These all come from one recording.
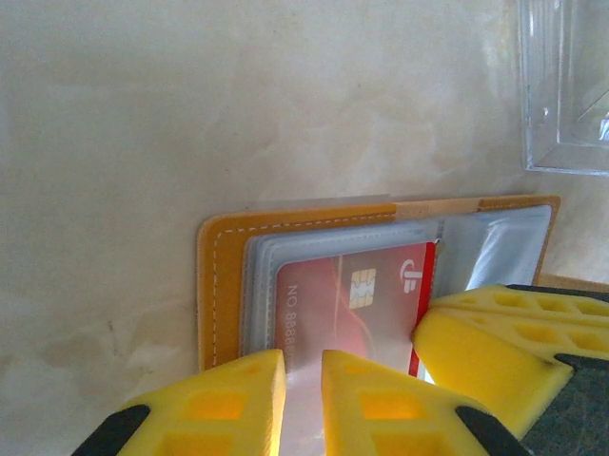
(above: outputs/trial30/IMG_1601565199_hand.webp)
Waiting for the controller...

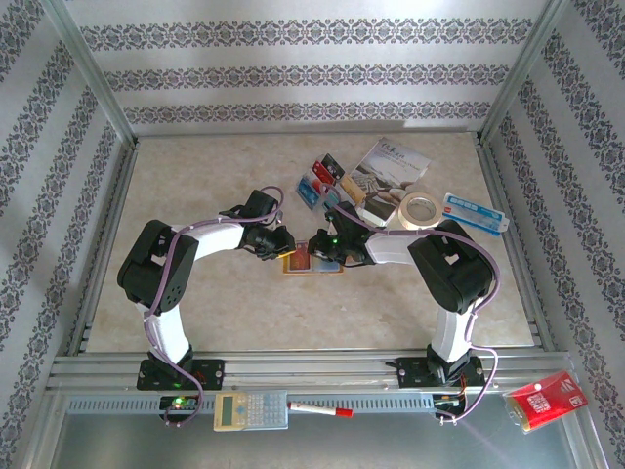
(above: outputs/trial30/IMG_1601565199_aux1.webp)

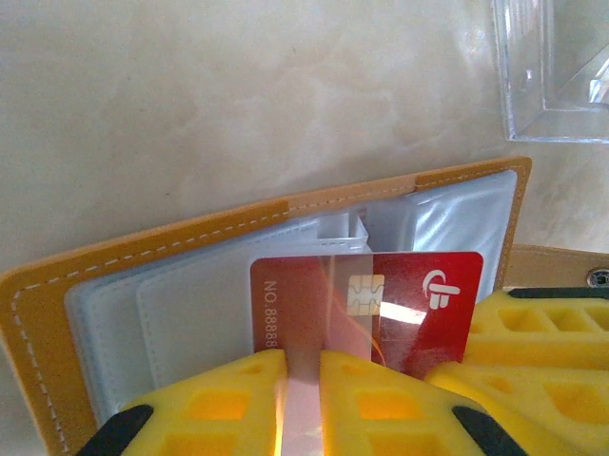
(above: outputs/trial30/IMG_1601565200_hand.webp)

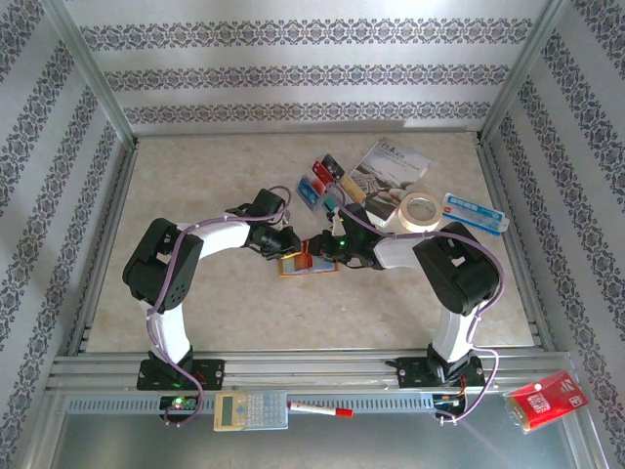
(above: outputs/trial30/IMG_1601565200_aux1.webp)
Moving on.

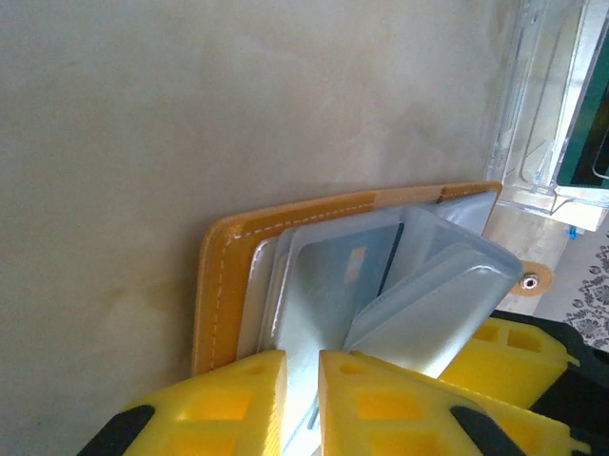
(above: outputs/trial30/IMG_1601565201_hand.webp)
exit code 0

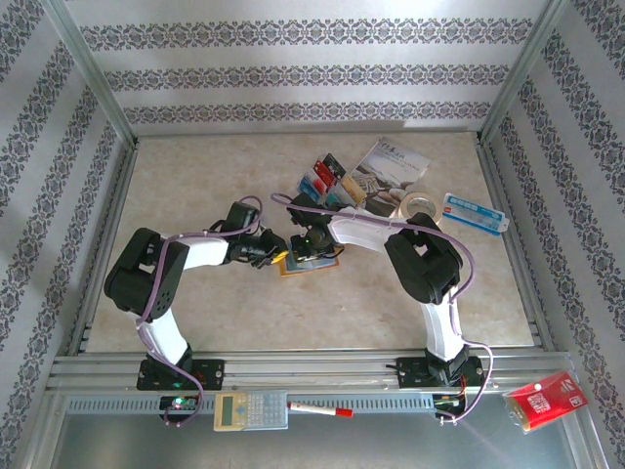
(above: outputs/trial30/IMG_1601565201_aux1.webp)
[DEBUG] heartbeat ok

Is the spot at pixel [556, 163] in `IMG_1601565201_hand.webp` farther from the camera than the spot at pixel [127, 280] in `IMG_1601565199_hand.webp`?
yes
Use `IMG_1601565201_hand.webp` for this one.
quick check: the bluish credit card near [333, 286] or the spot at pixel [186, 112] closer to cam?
the spot at pixel [186, 112]
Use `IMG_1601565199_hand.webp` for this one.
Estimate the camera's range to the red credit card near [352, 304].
10.3 cm
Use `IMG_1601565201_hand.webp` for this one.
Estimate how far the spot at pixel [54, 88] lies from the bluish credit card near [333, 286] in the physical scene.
7.3 cm
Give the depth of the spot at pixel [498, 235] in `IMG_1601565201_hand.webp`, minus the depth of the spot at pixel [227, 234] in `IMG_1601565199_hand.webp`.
15.7 cm
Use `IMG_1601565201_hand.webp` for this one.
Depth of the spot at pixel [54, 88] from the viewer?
4.8 cm
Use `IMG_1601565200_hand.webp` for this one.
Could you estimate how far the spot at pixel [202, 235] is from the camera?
7.8 cm
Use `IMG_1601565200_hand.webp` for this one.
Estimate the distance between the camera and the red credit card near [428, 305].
8.9 cm
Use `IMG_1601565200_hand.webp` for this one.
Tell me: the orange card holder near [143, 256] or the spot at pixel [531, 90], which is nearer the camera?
the orange card holder near [143, 256]
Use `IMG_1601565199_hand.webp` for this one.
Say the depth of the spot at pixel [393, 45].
9.4 cm
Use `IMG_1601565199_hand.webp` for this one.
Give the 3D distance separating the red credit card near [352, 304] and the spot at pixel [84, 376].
6.6 cm
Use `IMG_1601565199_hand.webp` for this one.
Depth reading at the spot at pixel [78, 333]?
7.3 cm
